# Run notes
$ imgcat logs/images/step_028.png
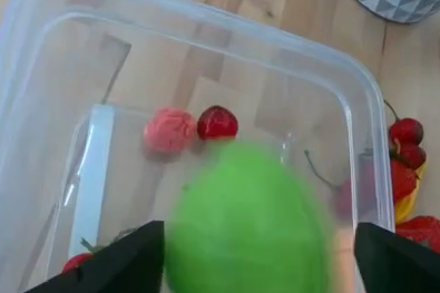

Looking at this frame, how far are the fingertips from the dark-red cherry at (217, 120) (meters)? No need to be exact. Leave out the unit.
0.11

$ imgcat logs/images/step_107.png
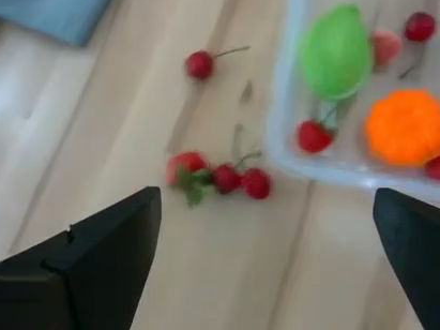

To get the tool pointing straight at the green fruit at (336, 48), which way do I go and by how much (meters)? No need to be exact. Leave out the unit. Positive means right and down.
0.06, -0.03

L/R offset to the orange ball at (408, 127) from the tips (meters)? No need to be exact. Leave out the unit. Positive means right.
0.10

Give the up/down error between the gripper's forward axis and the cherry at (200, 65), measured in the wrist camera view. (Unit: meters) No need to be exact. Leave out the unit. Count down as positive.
-0.02

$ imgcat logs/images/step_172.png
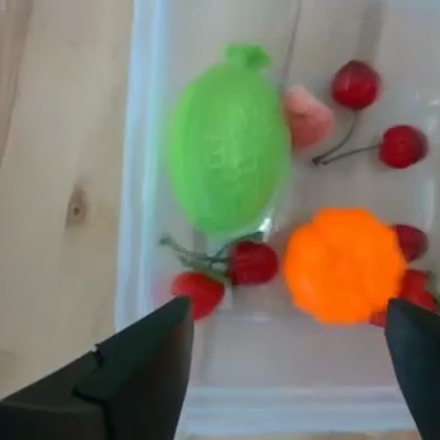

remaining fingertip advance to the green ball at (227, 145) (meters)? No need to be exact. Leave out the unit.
0.06

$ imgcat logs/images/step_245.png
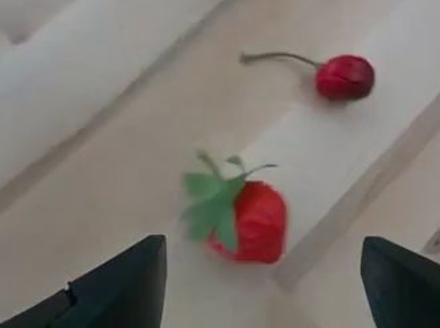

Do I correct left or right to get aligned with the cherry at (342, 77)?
right

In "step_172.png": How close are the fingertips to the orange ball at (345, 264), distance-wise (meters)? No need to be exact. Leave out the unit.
0.07

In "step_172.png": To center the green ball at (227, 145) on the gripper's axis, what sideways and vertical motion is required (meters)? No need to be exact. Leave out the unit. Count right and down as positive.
-0.02, -0.03

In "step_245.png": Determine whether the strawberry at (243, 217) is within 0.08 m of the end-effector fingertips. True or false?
true

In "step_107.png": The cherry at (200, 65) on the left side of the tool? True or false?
true

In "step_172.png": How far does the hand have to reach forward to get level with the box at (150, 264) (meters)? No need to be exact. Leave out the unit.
0.03

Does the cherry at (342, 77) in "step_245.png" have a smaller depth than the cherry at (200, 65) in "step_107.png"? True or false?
true

